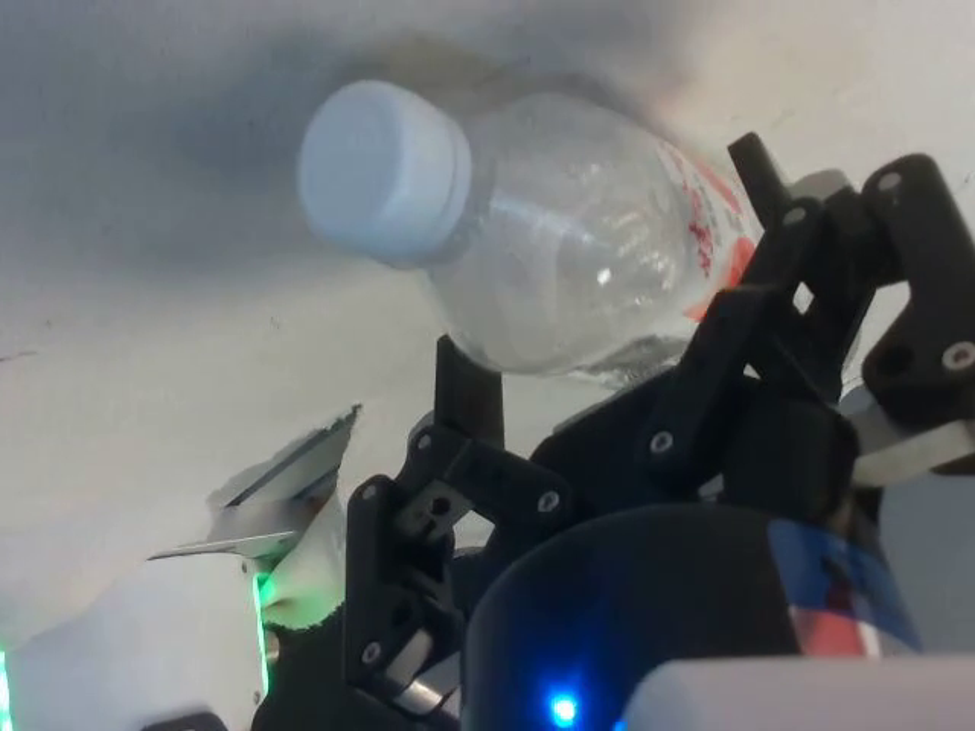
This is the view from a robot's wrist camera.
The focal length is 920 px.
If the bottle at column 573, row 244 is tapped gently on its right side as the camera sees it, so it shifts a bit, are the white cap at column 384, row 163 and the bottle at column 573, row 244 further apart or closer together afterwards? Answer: closer together
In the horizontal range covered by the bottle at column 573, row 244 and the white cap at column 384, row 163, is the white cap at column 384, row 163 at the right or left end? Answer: left
